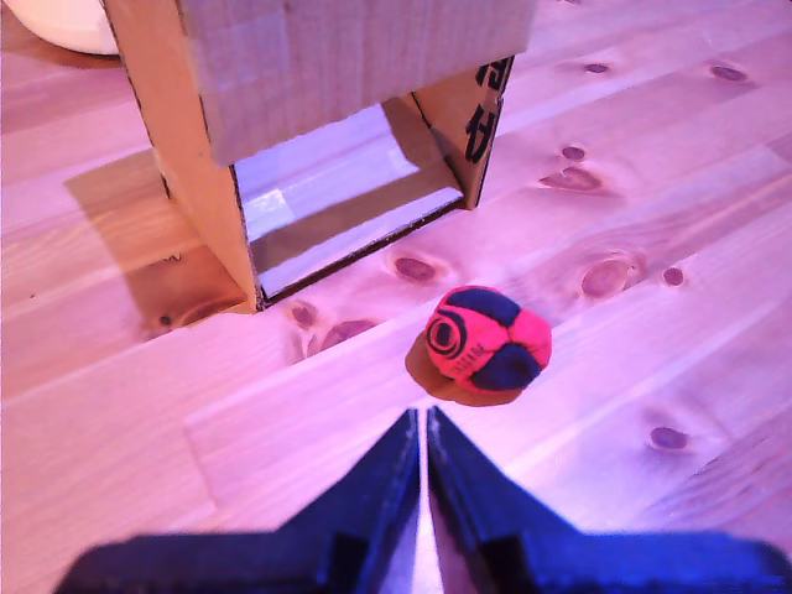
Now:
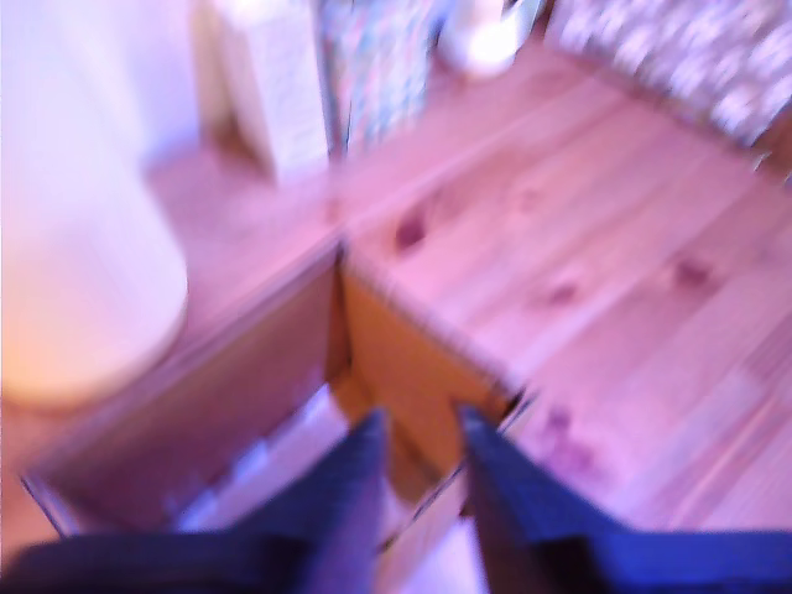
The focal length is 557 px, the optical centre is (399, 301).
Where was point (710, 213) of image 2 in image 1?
[752, 35]
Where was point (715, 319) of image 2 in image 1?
[744, 107]
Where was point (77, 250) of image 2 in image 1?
out of view
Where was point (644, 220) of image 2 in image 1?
[685, 29]
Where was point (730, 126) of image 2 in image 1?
out of view
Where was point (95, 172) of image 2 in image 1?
out of view
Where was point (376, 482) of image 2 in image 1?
on the gripper
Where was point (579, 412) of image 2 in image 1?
[593, 151]
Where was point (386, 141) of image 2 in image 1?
out of view
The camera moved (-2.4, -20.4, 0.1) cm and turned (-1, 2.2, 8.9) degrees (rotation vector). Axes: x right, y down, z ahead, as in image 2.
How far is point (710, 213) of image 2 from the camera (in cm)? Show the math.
Match in image 1: (752, 35)
Lens distortion: small
With the camera's turn undone = (752, 35) rotated by (1, -2.2, -8.9) degrees = (681, -20)
Shift in y = -20 - 213 = -233 px
Pixels from centre = -20 - 301 = -321 px
Depth = (focal length * move down - pixels from centre * move ahead) / shift = (557 * (-20.4) - (-321) * 0.1) / (-233) = (-11362.8 - (-32.1)) / (-233) = -11330.7 / (-233) = 48.6 cm
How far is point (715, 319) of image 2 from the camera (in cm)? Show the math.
Match in image 1: (744, 107)
Lens distortion: small
With the camera's turn undone = (744, 107) rotated by (1, -2.2, -8.9) degrees = (683, 52)
Shift in y = 52 - 319 = -267 px
Pixels from centre = 52 - 301 = -249 px
Depth = (focal length * move down - pixels from centre * move ahead) / shift = (557 * (-20.4) - (-249) * 0.1) / (-267) = (-11362.8 - (-24.9)) / (-267) = -11337.9 / (-267) = 42.5 cm
